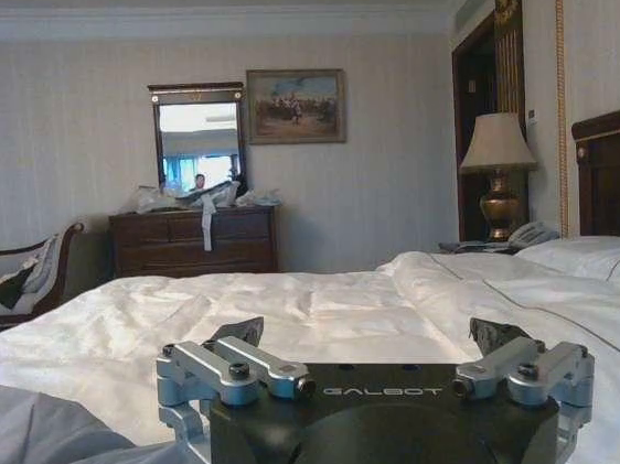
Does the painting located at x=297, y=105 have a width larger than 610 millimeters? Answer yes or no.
Yes.
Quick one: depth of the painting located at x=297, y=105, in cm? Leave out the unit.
362.5
